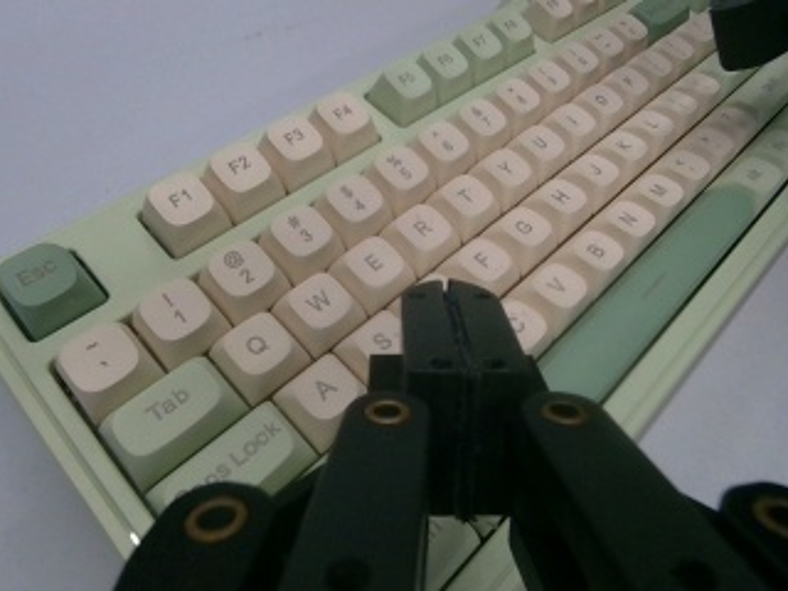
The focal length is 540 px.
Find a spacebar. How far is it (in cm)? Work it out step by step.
Location: (594, 355)
Endpoints: (629, 269), (675, 311)
Size in the image = sqrt((675 - 629)^2 + (311 - 269)^2) = 62 px
Real size ≈ 1.7 cm
Depth = focal length * real size / size in the image = 540 * 1.7 / 62 = 14.8 cm
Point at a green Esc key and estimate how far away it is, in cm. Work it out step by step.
Location: (50, 289)
Endpoints: (27, 252), (69, 322)
Size in the image = sqrt((69 - 27)^2 + (322 - 252)^2) = 82 px
Real size ≈ 1.9 cm
Depth = focal length * real size / size in the image = 540 * 1.9 / 82 = 12.5 cm
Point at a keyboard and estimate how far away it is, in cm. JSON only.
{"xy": [552, 166], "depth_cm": 17.5}
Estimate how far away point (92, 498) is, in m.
0.110
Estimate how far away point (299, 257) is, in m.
0.139
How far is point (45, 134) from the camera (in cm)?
20.6
